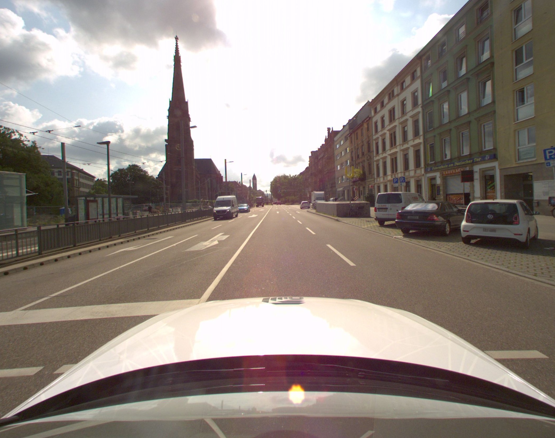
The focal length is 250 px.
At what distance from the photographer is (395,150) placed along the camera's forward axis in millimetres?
33693

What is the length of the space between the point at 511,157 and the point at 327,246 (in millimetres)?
17888

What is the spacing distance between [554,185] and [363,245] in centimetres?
1503

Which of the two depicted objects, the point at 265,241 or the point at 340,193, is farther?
the point at 340,193

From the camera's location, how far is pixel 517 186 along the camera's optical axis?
18722 millimetres

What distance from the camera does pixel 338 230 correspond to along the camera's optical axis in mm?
13797

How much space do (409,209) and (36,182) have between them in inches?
1048

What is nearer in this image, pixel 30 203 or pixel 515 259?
pixel 515 259

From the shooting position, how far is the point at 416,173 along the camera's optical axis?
1166 inches

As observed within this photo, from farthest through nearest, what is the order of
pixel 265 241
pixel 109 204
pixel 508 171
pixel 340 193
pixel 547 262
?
pixel 340 193
pixel 109 204
pixel 508 171
pixel 265 241
pixel 547 262

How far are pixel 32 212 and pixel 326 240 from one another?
2316 cm

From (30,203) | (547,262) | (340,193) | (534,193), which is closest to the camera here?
(547,262)

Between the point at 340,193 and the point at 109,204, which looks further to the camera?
the point at 340,193

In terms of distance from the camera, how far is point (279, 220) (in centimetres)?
2176

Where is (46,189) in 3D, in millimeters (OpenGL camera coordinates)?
(-56968, 7222, -62903)

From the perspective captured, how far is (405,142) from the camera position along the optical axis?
31.2 m

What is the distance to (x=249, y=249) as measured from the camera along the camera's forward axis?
8.58 m

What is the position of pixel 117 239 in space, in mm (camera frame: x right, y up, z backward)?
(-7706, -966, -12452)

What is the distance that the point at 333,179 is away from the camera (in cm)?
7085

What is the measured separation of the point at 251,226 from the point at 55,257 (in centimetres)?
1023

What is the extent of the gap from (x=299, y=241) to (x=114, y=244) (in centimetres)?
828

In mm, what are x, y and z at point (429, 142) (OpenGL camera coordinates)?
(16285, 8132, -26595)

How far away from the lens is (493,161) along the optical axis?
61.5 feet
